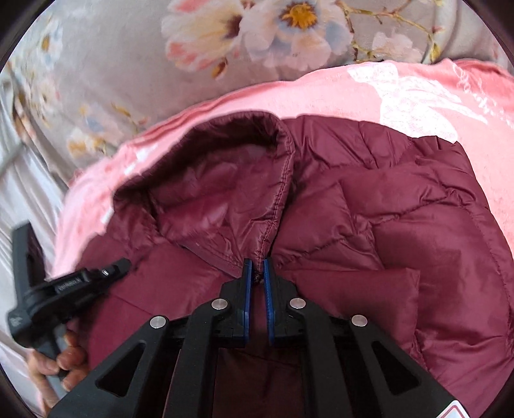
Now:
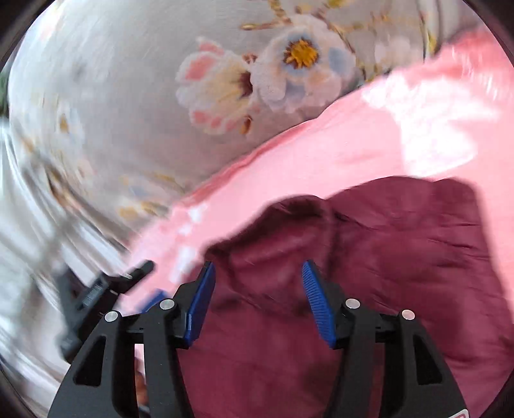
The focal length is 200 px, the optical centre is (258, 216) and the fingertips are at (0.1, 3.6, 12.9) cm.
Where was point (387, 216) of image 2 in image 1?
[357, 156]
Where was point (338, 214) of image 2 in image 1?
[297, 143]
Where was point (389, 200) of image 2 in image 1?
[361, 140]
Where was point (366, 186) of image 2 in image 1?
[333, 120]
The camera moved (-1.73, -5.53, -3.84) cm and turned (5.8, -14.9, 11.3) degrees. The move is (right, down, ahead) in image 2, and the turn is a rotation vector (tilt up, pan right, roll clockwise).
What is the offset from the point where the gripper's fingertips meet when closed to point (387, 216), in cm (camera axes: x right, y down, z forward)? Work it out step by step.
In image 1: (357, 156)
Lens distortion: too large to triangulate
Estimated depth ≈ 16.9 cm
Right of the camera ≈ 12.9 cm
Down from the camera ≈ 0.0 cm
From the fingertips = (right, down, depth) − fingertips = (12.9, 0.0, 16.9) − (0.1, 3.6, 12.9) = (12.8, -3.6, 4.0) cm
Between the fingers? no
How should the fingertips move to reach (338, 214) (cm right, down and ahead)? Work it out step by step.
In image 1: (297, 143)
Lens distortion: small
Without the rotation = (297, 143) rotated by (-5.8, 14.9, -11.3) degrees = (338, 149)
Disparity in y = 149 − 214 = -65 px
Pixels from centre = 149 − 216 = -67 px
Depth = (focal length × move down − pixels from centre × move ahead) ÷ disparity = (200 × (-5.53) − (-67) × (-3.84)) ÷ (-65) = (-1106 − 257.28) ÷ (-65) = -1363.28 ÷ (-65) = 21.0 cm
Right of the camera ≈ 9.0 cm
Down from the camera ≈ -0.2 cm
From the fingertips = (right, down, depth) − fingertips = (9.0, -0.2, 21.0) − (0.1, 3.6, 12.9) = (8.9, -3.8, 8.1) cm
Between the fingers? no
